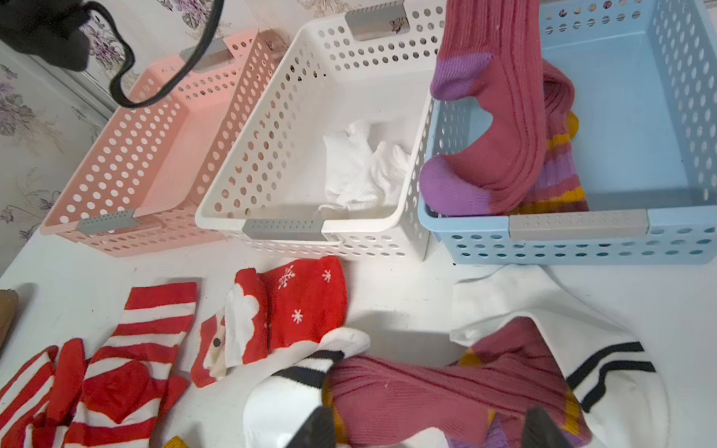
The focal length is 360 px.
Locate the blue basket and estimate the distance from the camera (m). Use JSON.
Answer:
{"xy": [712, 122], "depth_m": 0.218}

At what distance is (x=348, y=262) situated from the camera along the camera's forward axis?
36.9 cm

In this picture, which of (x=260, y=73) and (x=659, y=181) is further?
(x=260, y=73)

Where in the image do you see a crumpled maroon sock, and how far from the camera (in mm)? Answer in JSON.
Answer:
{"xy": [405, 395], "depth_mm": 247}

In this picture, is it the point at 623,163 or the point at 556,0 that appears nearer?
the point at 623,163

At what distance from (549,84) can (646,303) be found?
0.218 meters

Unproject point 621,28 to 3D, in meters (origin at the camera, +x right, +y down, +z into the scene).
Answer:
(0.290, -0.202, 0.355)

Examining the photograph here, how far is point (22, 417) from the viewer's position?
1.379ft

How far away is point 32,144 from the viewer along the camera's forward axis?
28.94 inches

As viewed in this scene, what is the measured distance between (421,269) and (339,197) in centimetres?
11.1

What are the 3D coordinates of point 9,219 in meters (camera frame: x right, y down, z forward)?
(-0.561, -0.007, 0.709)

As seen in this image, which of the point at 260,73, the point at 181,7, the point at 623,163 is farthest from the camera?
the point at 181,7

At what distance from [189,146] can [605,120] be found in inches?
22.72

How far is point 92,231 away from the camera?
0.448 meters

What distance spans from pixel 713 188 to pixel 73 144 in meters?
0.966

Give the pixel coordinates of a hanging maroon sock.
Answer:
(494, 11)

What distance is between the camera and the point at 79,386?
38.7cm

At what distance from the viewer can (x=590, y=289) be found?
0.256 meters

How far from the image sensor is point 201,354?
36.4cm

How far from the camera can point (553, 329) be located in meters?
0.214
